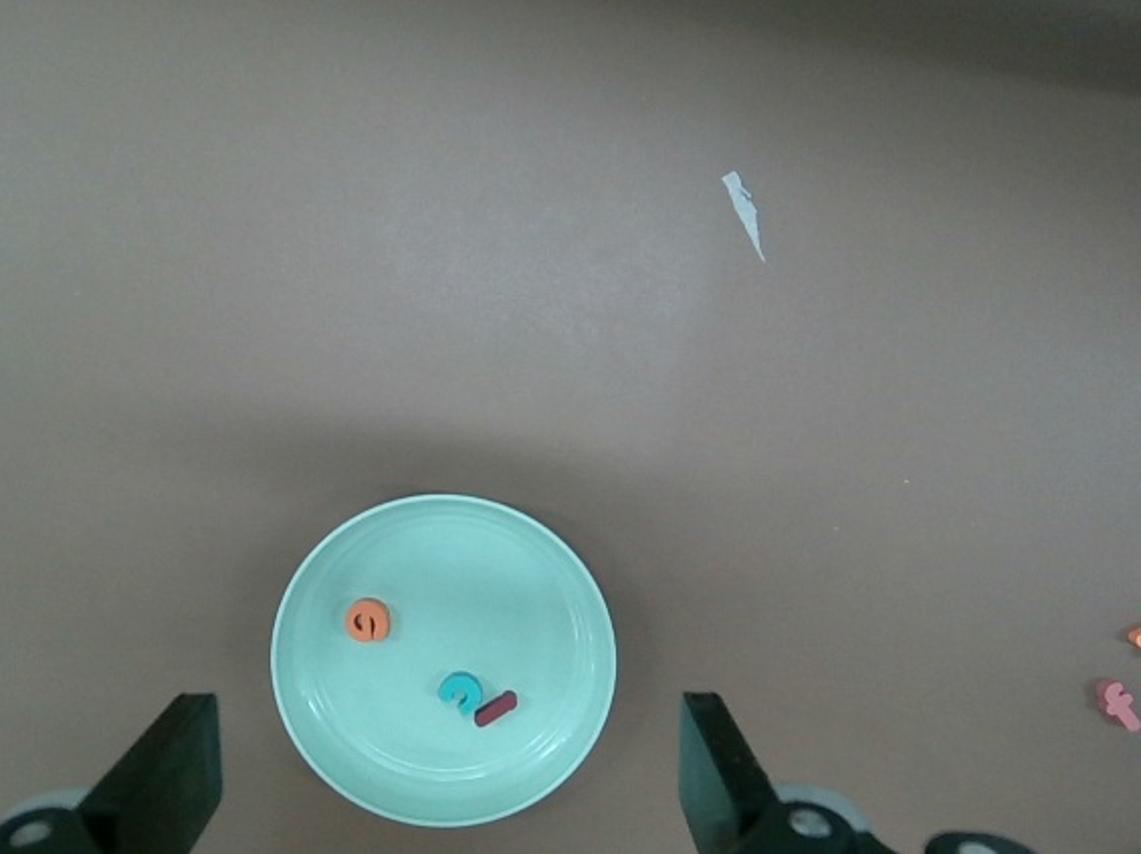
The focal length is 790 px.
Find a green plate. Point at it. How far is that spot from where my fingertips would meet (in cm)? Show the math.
Where the fingertips would meet: at (451, 710), depth ≈ 16.4 cm
Green plate: at (491, 598), depth ≈ 46.4 cm
Ahead = object depth − fingertip depth = 46.4 − 16.4 = 30.0 cm
Right of the fingertips ≈ 0.5 cm
Down from the fingertips ≈ 4.7 cm
Distance = √(ahead² + right² + down²) = √(30.0² + 0.5² + 4.7²) = 30.4 cm
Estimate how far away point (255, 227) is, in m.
0.452
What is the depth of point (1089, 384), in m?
0.462
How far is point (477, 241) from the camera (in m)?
0.454
